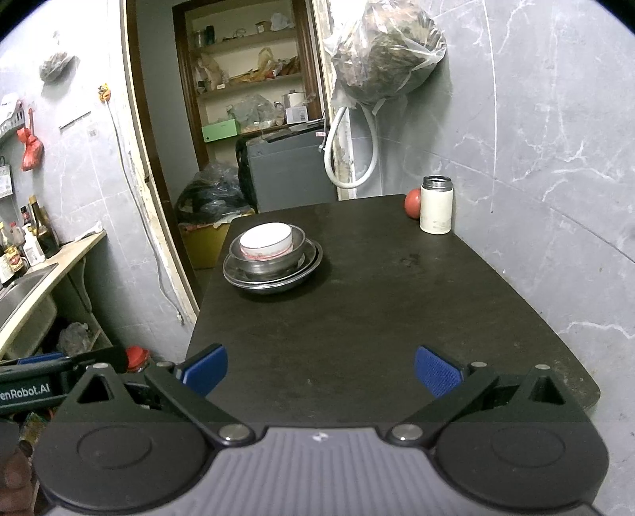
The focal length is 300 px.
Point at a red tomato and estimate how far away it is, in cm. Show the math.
Location: (413, 203)
Edges: (411, 219), (412, 189)
Span in pixels = sqrt((412 - 411)^2 + (219 - 189)^2) = 30 px
Real span ≈ 6.7 cm
Depth = focal length * real span / span in pixels = 300 * 6.7 / 30 = 67.0 cm
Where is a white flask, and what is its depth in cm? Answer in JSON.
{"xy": [437, 205], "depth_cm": 55.2}
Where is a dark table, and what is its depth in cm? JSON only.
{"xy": [357, 318], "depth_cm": 38.6}
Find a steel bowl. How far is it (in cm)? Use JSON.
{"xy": [278, 264], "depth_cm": 43.9}
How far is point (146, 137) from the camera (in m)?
0.877
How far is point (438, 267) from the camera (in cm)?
46.1
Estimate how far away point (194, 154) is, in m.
1.876
